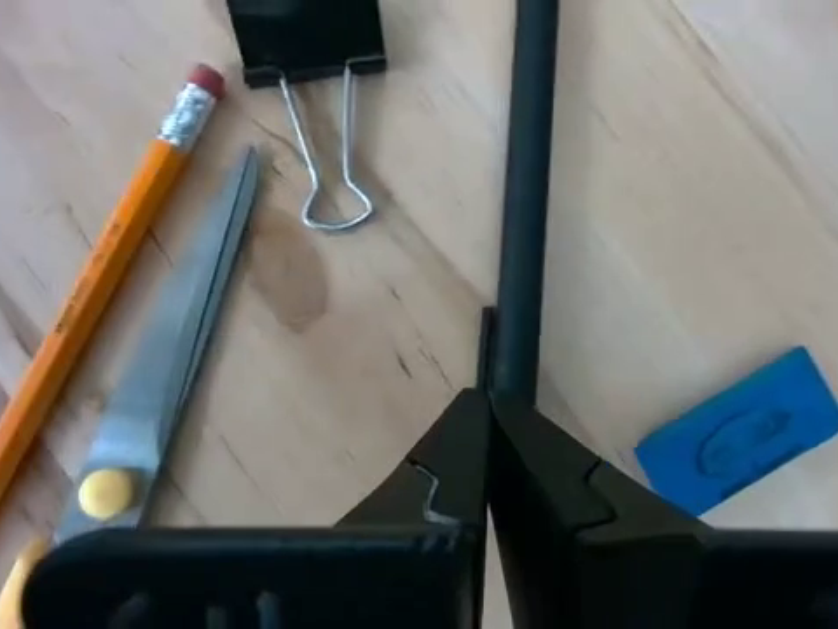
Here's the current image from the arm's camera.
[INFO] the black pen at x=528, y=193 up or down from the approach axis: Up
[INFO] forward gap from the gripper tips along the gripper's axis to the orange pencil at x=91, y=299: 0.018 metres
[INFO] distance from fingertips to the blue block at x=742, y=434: 0.059 metres
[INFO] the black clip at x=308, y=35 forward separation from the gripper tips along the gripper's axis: 0.041 metres
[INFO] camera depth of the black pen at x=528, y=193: 0.124 metres
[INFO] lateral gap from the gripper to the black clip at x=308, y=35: Left 0.041 metres
